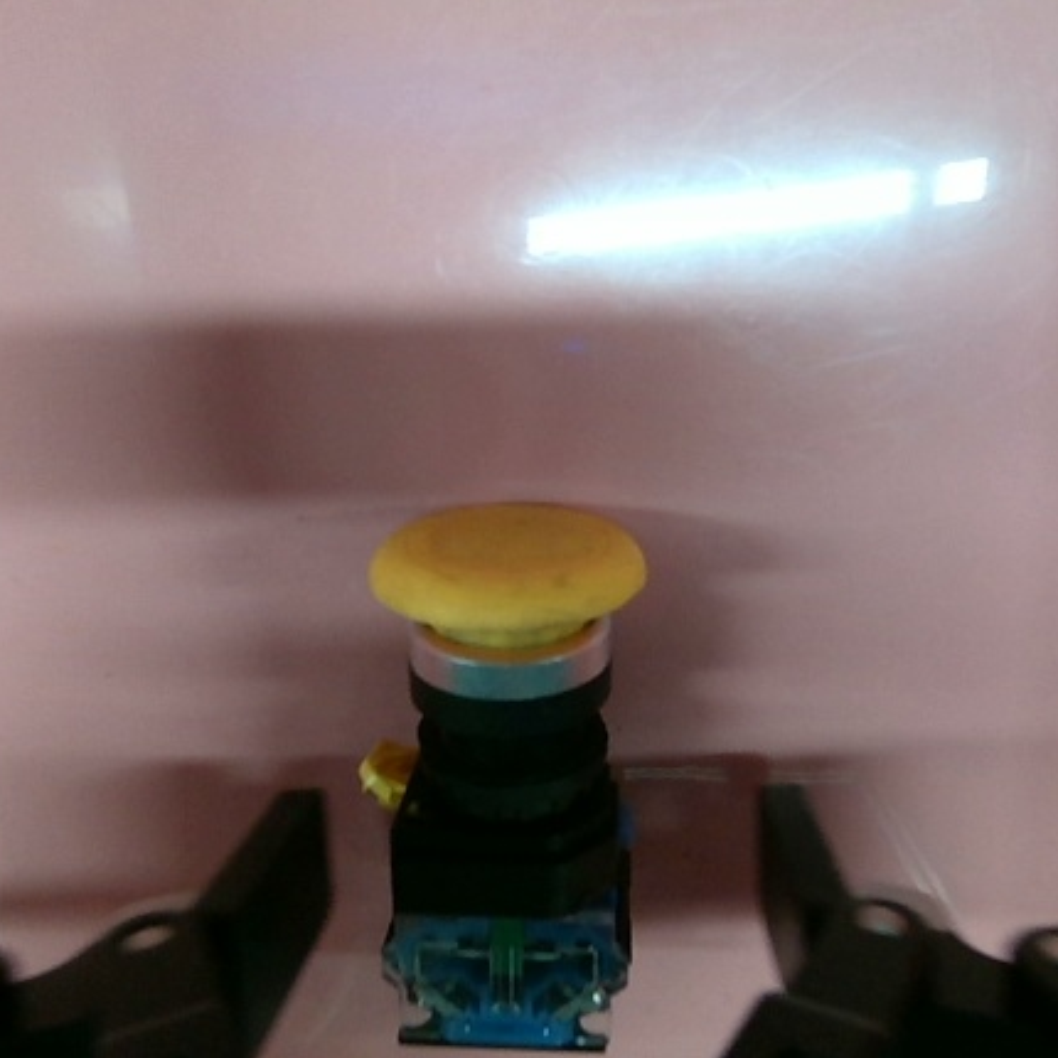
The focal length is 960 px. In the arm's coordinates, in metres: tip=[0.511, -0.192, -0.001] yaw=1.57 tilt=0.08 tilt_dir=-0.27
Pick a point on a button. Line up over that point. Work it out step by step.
Button: pixel (510, 754)
Spot straight below the gripper: (546, 859)
Error right in the picture ≈ -0.003 m
Error up in the picture ≈ 0.028 m
Picture right, in the arm's axes = (cos(yaw), sin(yaw)) = (cos(1.57), sin(1.57)) = (0.001, 1.000)
Picture up, in the arm's axes = (-sin(yaw), cos(yaw)) = (-1.000, 0.001)
Move = error right × picture right + error up × picture up = -0.003 × (0.001, 1.000) + 0.028 × (-1.000, 0.001) = (-0.028, -0.003) m
New position = tip + move = (0.511, -0.192) + (-0.028, -0.003) = (0.483, -0.195) m
Distance to move = √((-0.028)² + (-0.003)²) = 0.028 m
Lined up to begin with (within 0.02 m)? 0.028 ≥ 0.02, so no
